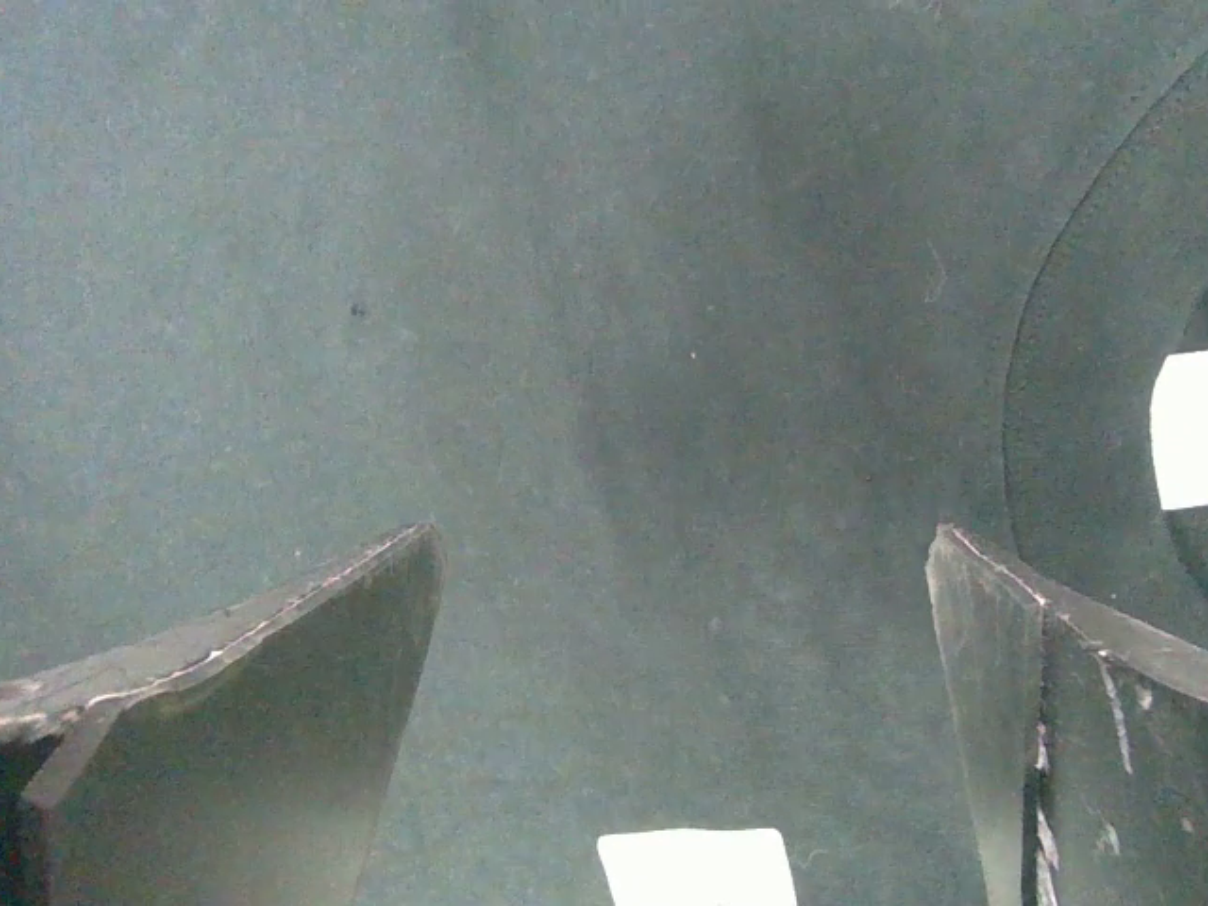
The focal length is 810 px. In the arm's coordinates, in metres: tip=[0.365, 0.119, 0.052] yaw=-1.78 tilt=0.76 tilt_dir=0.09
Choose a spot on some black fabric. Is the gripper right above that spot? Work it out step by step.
Black fabric: pixel (557, 278)
Going straight down, the gripper lands at: (726, 503)
Error right in the picture ~ -0.039 m
Error up in the picture ~ 0.051 m
Picture right, in the arm's axes = (cos(yaw), sin(yaw)) = (cos(-1.78), sin(-1.78)) = (-0.208, -0.978)
Picture up, in the arm's axes = (-sin(yaw), cos(yaw)) = (0.978, -0.208)
Move = error right * picture right + error up * picture up = -0.039 * (-0.208, -0.978) + 0.051 * (0.978, -0.208) = (0.058, 0.028) m
Goal = tip + move = (0.365, 0.119) + (0.058, 0.028) = (0.423, 0.147) m
Distance to move = sqrt(0.058**2 + 0.028**2) = 0.064 m
Lined up (within 0.02 m)? 0.064 >= 0.02, so no
